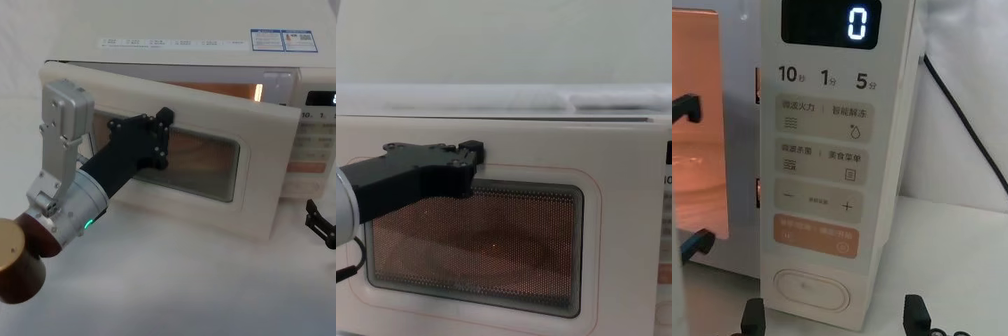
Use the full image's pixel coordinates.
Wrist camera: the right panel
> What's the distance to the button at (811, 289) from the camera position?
25 centimetres
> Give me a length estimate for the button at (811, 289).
6 centimetres
